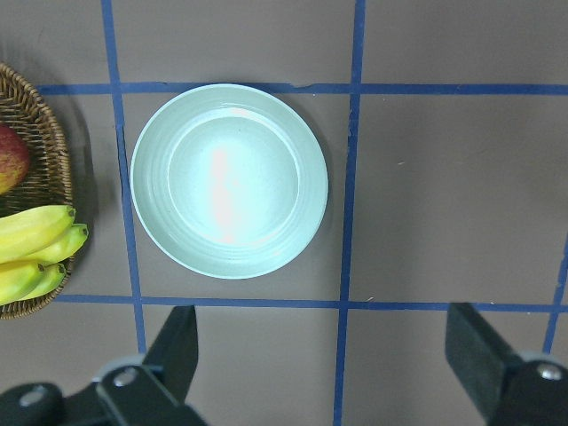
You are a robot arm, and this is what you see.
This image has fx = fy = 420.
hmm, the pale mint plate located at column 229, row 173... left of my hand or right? Left.
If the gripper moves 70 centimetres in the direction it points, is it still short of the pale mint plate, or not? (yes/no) No.
